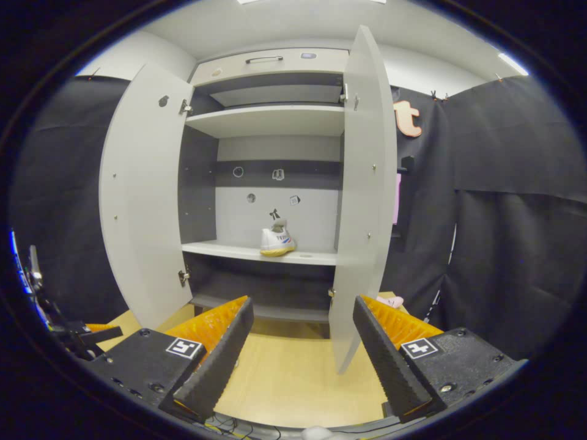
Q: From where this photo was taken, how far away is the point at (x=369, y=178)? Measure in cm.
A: 25.2 centimeters or so.
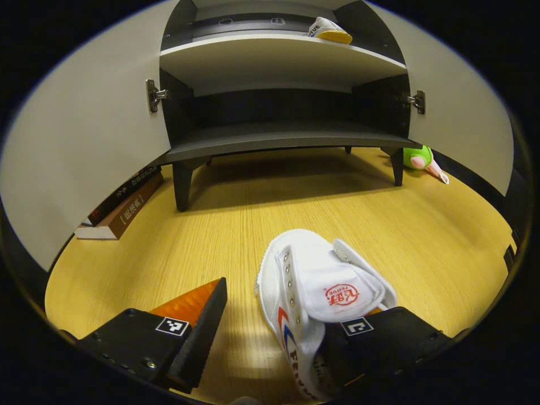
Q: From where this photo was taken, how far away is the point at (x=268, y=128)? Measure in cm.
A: 30.2 centimeters or so.
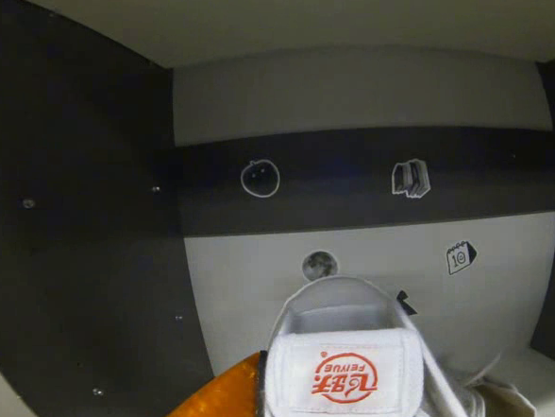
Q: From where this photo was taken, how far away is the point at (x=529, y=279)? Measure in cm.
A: 29.4 centimeters or so.
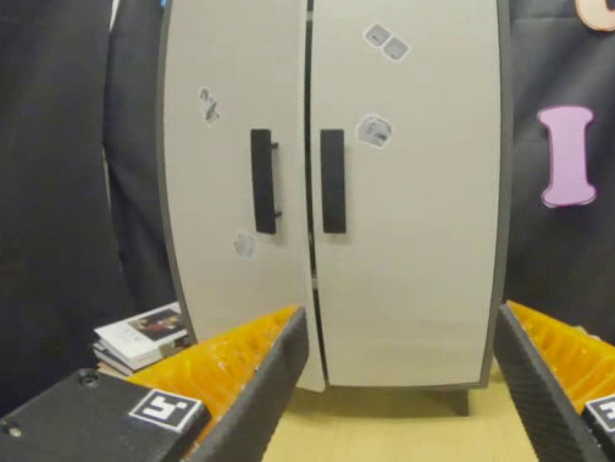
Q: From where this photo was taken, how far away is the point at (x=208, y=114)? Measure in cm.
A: 51.8 centimeters or so.
